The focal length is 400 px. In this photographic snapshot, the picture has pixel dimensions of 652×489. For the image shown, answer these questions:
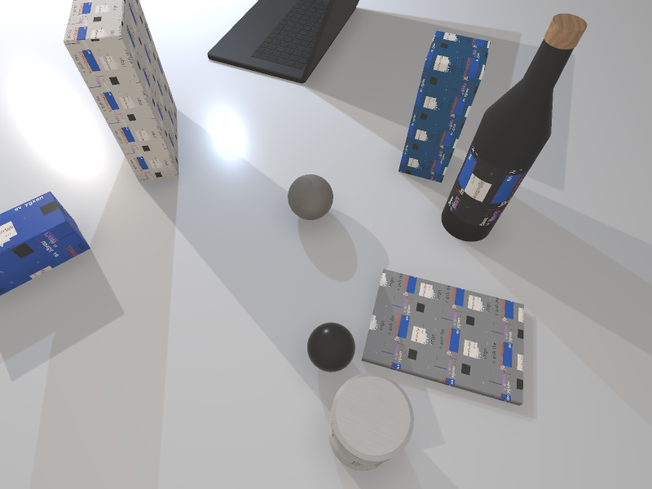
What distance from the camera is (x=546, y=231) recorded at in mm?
609

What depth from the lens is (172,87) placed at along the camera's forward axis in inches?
30.64

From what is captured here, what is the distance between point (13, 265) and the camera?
51.3 cm

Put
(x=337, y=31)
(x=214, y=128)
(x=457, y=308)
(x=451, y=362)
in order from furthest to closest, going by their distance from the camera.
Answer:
(x=337, y=31) > (x=214, y=128) > (x=457, y=308) > (x=451, y=362)

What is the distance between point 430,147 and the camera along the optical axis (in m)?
0.608

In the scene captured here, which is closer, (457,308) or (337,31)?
(457,308)

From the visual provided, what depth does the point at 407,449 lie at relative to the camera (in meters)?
0.443

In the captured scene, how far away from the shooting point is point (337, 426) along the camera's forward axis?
35.3cm

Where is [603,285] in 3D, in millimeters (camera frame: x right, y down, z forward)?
(385, 57, 560)

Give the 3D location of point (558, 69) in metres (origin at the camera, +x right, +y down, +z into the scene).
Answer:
(0.224, -0.168, 0.389)

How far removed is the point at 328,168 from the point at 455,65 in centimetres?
25.1

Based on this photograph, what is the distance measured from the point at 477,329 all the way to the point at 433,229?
16.5cm

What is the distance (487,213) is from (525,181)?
0.586 feet

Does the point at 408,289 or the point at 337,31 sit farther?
the point at 337,31

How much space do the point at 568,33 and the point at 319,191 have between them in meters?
0.323

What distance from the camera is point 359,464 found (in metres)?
0.380

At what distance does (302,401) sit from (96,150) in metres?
0.540

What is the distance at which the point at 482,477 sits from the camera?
42.9cm

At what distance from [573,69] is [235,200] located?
29.45 inches

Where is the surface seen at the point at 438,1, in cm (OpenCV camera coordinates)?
(27.2, -59.1, 98.2)

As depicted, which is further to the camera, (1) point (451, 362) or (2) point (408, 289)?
(2) point (408, 289)

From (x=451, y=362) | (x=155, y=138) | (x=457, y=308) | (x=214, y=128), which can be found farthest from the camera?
(x=214, y=128)

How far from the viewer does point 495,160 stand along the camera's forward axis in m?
0.467
